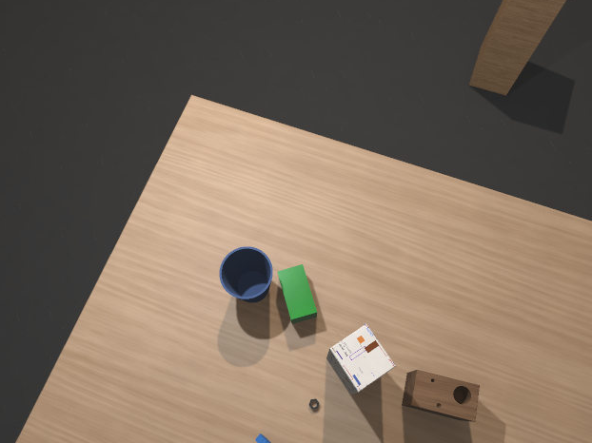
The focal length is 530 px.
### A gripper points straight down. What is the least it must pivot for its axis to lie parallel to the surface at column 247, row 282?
90 deg

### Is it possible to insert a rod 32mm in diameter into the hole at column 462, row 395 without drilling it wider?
nope

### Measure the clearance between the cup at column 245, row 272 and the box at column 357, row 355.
113mm

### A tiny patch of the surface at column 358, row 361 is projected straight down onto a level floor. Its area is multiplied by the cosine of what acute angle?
0 deg

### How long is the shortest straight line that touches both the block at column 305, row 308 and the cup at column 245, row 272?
10mm

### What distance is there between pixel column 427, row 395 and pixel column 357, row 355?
120mm

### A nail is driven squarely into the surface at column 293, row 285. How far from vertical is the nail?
0 deg

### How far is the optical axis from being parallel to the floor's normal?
19 deg

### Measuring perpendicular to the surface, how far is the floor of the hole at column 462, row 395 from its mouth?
37mm

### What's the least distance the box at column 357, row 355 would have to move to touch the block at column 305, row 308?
56mm

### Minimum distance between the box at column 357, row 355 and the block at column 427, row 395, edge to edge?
35mm

